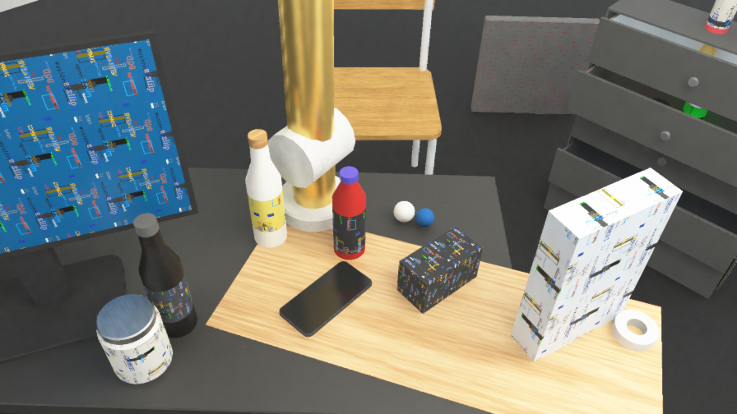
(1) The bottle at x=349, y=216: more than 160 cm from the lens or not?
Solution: no
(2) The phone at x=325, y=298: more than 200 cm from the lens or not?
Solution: no
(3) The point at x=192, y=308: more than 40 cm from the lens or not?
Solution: yes
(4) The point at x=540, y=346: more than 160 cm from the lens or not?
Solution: no
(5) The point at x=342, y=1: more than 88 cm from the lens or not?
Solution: yes
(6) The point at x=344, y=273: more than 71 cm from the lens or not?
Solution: yes
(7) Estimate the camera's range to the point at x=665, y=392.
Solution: 183.0 cm, roughly.
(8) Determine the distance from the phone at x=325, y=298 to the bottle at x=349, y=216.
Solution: Looks like 14.2 cm.
